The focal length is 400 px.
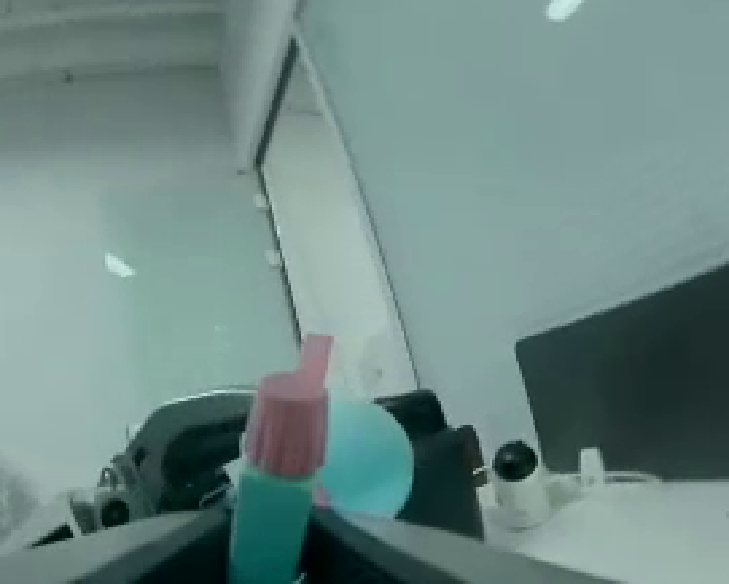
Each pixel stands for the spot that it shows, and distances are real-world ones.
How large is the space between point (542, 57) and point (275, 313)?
1688mm

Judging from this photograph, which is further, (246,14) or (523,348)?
(246,14)

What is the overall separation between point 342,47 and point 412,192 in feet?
1.85

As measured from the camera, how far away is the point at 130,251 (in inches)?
74.86

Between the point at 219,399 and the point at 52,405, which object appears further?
the point at 52,405

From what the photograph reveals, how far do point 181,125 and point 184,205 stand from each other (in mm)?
630

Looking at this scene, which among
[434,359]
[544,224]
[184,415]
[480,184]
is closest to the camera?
[184,415]

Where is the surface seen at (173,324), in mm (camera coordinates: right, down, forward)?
(-941, 158, 1863)

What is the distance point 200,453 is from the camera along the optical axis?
217 mm

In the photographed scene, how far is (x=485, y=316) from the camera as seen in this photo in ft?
2.76

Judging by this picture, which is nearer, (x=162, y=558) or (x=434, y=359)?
(x=162, y=558)

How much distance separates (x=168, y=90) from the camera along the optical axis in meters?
2.38

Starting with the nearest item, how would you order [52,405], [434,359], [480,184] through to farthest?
[480,184] → [434,359] → [52,405]

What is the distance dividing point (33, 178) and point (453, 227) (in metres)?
2.32

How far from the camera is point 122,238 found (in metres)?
1.91

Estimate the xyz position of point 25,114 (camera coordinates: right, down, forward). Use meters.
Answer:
(-2.087, -1.199, 1.919)

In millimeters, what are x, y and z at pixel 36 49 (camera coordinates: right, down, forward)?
(-2050, -1671, 1910)

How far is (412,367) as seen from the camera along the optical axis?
3.536 feet

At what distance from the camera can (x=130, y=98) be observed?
224.8 centimetres

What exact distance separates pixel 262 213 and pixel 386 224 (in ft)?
4.25

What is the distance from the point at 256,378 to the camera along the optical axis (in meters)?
1.92

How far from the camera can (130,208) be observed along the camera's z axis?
198.0 cm

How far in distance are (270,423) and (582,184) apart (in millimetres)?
675
